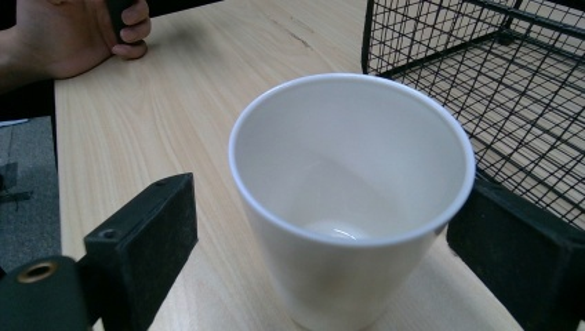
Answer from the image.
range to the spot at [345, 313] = 5 in
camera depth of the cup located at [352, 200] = 6 in
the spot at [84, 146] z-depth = 10 in
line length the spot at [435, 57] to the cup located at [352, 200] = 9 in
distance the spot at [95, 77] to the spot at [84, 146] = 4 in
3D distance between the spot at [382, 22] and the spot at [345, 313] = 14 in
